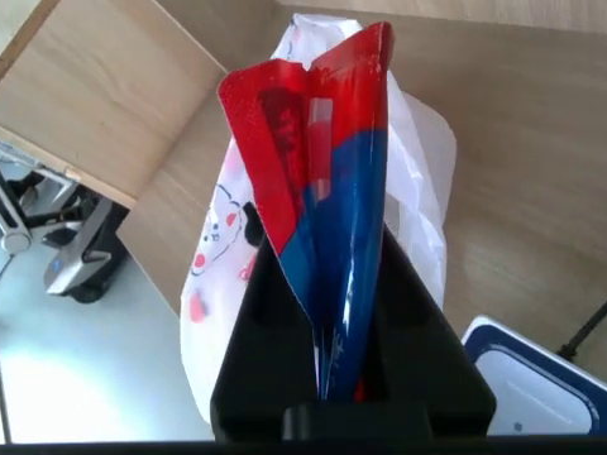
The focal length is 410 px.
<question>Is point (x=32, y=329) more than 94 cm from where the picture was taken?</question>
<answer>Yep.</answer>
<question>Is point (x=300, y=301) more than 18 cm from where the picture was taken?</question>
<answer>Nope.</answer>
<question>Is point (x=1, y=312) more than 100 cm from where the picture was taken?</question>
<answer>Yep.</answer>
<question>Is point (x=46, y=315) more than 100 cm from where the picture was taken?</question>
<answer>Yep.</answer>
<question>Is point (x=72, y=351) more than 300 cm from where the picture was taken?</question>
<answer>Nope.</answer>
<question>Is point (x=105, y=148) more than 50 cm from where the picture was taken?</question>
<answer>Yep.</answer>
